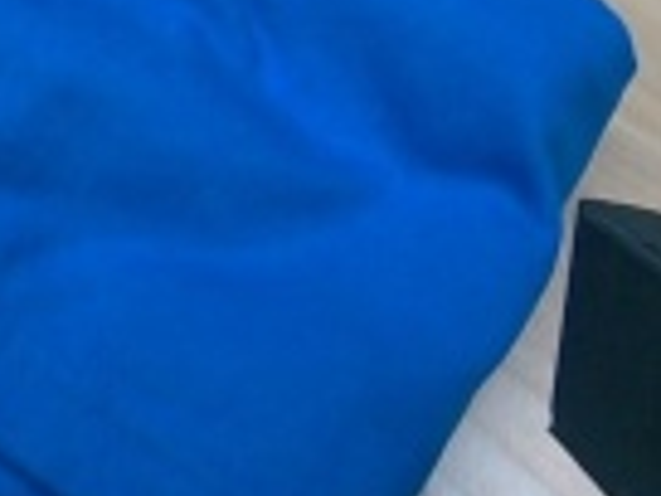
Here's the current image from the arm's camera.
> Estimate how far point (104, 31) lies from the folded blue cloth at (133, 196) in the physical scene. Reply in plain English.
Somewhere around 3.4 cm.
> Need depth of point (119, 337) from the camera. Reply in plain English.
Point (119, 337) sits about 17.1 cm away.
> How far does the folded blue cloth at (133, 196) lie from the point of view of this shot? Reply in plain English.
That's 18.5 cm.
